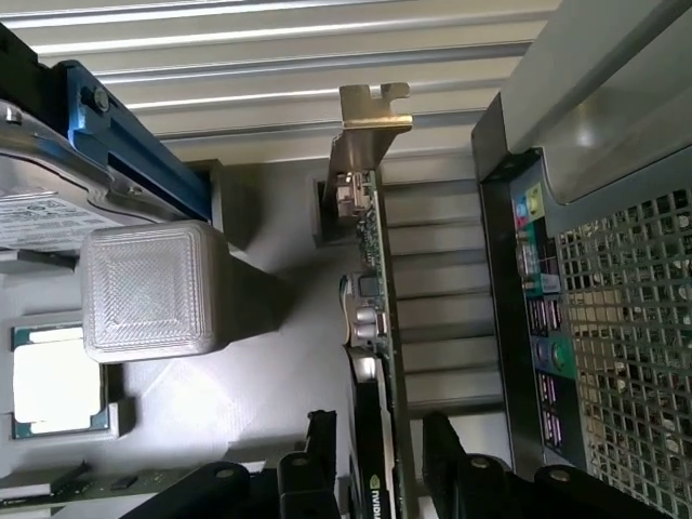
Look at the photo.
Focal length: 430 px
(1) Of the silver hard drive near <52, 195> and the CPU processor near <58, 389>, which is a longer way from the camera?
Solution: The CPU processor.
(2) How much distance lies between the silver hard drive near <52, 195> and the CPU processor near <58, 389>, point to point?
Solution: 12.5 cm.
